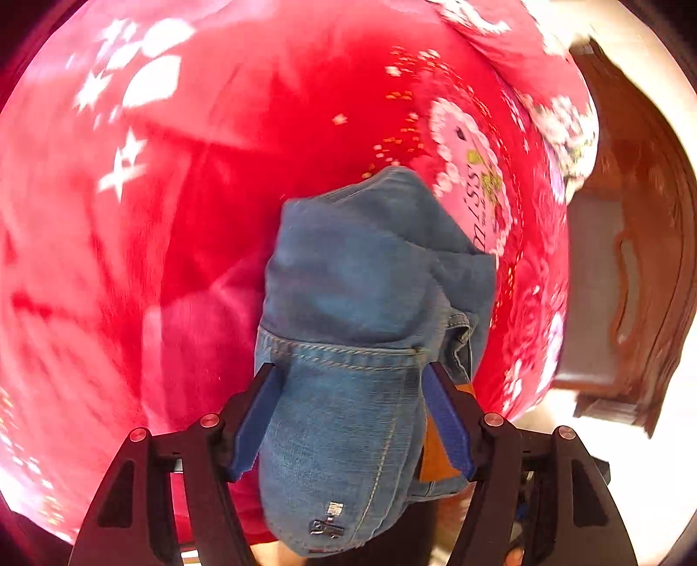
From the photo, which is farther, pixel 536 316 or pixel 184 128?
pixel 536 316

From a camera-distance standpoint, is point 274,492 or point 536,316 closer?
point 274,492

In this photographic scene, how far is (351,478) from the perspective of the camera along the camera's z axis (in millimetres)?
103

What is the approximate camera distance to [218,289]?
0.381ft

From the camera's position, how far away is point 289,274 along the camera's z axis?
0.384 feet

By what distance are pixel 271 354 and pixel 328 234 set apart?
0.059 metres

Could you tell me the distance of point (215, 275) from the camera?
0.115 metres

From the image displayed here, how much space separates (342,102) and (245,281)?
0.457ft

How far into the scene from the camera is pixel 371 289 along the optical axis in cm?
11.1

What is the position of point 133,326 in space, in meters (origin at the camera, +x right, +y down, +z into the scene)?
(-0.097, 0.016, 0.091)

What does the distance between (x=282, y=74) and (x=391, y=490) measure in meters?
0.245

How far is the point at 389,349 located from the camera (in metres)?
0.109

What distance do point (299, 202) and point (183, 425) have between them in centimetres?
12.4

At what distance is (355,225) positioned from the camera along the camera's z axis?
113mm

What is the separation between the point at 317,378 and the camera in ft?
0.364

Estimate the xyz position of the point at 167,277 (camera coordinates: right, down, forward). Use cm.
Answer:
(-8.3, -0.6, 10.1)
